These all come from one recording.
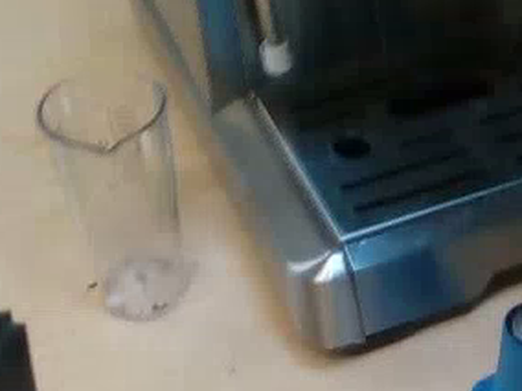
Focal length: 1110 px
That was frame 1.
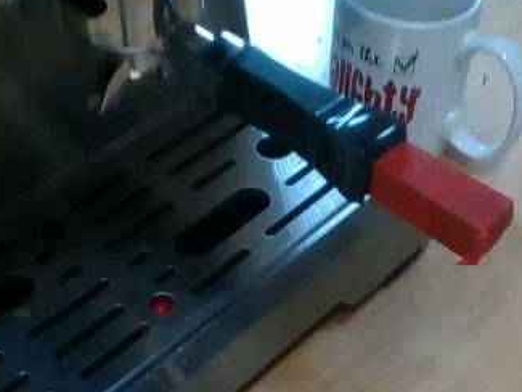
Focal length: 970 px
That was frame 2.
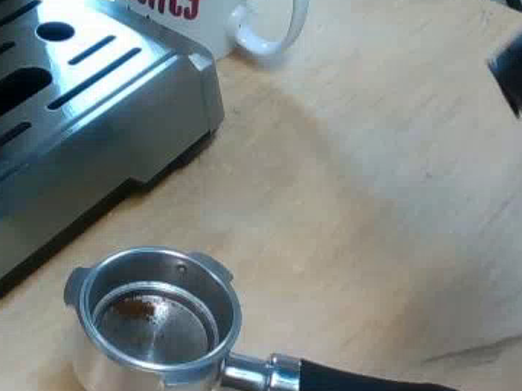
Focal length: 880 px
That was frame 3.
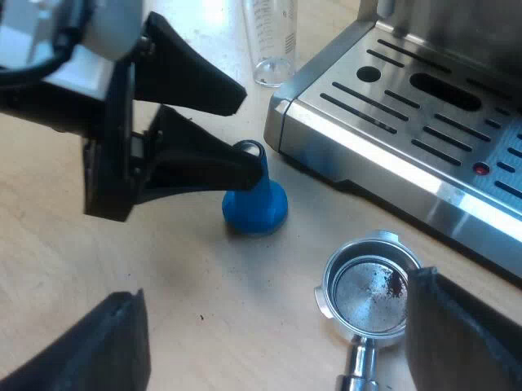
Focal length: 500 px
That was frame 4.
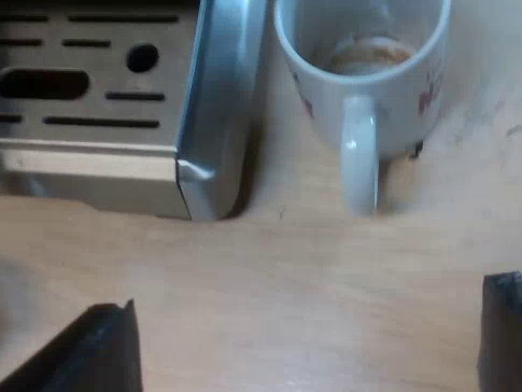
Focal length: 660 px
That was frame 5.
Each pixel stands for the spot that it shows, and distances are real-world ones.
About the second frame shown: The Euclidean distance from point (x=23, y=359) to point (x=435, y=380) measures 19.1 centimetres.
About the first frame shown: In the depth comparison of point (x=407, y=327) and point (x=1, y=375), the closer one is point (x=1, y=375).
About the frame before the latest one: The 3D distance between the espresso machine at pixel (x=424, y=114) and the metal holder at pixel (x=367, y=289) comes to 14.4 centimetres.
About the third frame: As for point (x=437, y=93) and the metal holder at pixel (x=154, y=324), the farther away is point (x=437, y=93).
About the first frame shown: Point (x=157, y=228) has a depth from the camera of 49.2 centimetres.
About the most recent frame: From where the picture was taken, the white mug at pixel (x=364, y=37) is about 38.5 centimetres away.
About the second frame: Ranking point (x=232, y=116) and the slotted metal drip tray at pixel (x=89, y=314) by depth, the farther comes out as point (x=232, y=116).
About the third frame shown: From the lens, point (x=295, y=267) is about 42.9 centimetres away.
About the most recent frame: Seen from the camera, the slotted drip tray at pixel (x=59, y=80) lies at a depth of 37.8 centimetres.
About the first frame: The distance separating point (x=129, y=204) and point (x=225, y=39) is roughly 10.2 centimetres.
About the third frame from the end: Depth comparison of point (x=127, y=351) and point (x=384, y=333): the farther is point (x=384, y=333).
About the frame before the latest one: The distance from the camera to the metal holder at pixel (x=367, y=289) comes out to 29.8 centimetres.
